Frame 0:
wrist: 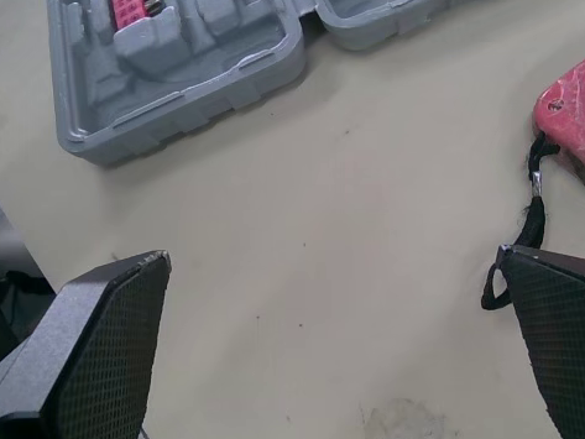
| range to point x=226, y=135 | 215 mm |
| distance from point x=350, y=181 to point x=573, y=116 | 77 mm |
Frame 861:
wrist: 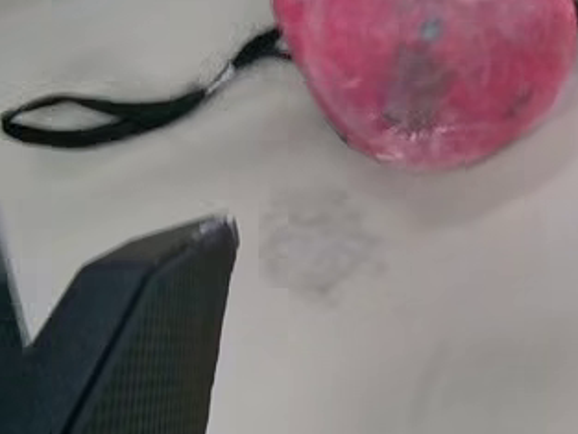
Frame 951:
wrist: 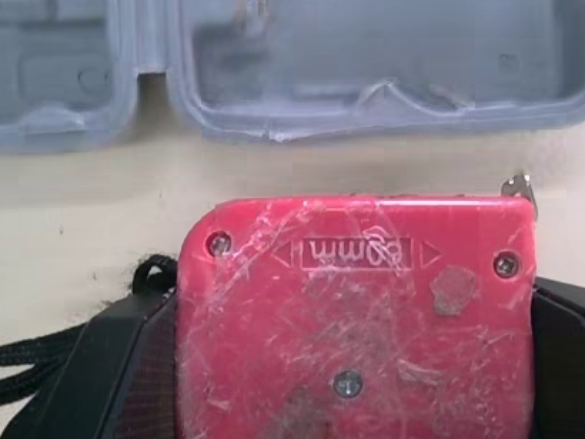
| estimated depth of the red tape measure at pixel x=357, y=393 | 85 mm |
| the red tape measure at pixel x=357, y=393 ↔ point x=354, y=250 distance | 22 mm |
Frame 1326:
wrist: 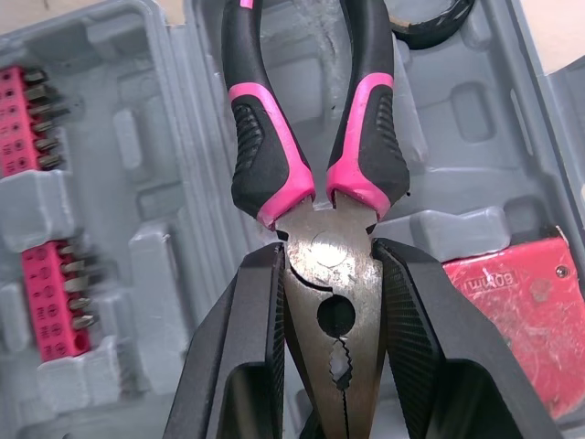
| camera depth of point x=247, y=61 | 103 mm |
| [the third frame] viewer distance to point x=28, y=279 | 174 mm |
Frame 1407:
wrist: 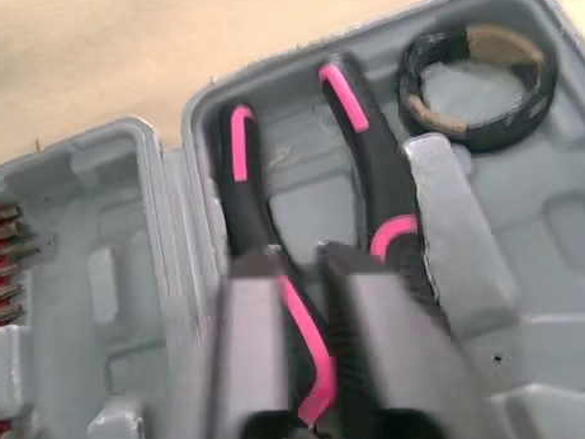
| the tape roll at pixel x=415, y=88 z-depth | 160 mm |
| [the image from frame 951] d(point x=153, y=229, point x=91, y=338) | 100 mm |
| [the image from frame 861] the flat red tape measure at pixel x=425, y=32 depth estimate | 147 mm |
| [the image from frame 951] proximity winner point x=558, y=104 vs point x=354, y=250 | Point x=354, y=250 |
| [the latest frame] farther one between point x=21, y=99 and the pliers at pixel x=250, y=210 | Point x=21, y=99 |
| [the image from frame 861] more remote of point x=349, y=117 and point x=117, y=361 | Point x=349, y=117 |
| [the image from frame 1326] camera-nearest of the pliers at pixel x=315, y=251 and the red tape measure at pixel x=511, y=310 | The pliers |
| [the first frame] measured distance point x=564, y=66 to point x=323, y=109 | 91 mm |
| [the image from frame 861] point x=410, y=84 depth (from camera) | 148 mm |
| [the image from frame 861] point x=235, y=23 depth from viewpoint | 173 mm |
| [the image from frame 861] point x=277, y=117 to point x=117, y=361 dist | 111 mm |
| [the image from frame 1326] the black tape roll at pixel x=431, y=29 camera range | 136 mm |
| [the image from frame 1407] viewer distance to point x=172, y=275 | 144 mm |
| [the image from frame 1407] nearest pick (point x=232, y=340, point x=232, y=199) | Point x=232, y=340 |
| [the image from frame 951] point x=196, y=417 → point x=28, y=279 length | 110 mm |
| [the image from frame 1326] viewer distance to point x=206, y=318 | 68 mm |
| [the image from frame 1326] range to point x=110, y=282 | 154 mm |
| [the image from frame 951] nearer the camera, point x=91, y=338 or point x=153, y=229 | Point x=91, y=338 |
